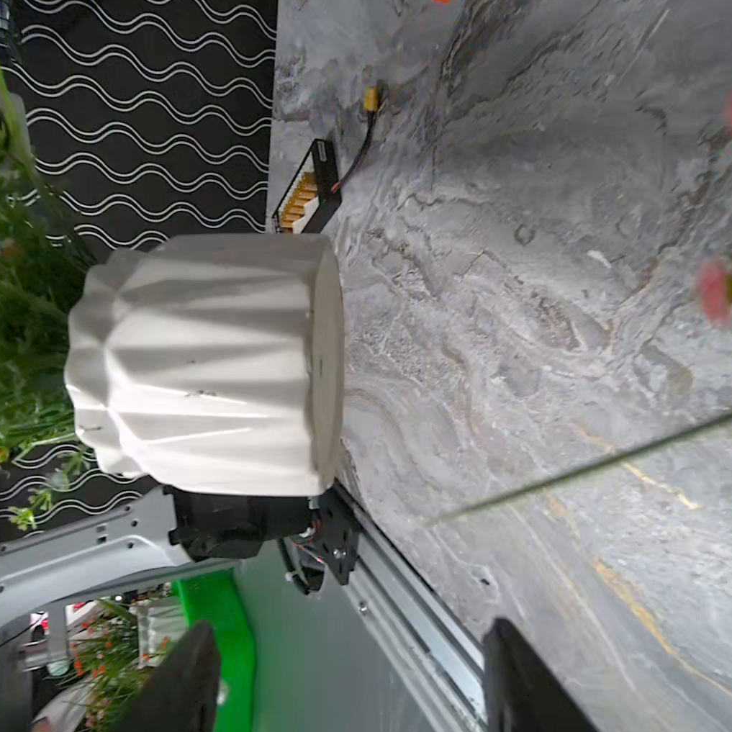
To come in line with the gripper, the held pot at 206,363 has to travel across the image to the right.
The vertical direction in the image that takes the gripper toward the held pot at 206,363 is up.
